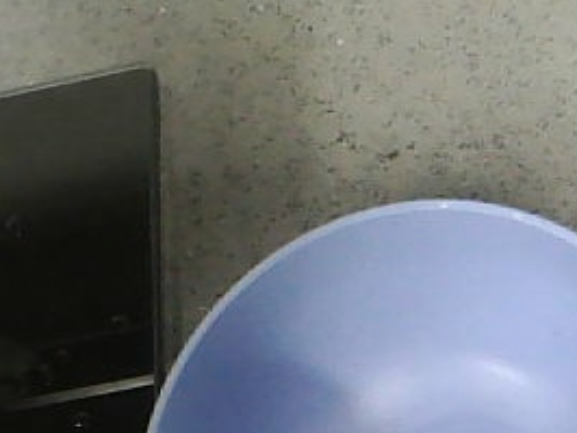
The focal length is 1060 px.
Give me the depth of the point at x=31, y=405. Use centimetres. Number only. 38.9
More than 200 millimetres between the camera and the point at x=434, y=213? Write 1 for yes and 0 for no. 1
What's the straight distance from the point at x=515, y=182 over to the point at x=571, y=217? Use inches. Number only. 1.0
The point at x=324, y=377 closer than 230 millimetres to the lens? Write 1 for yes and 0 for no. 0
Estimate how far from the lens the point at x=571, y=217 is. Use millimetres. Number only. 359
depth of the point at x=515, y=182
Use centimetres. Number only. 37.3
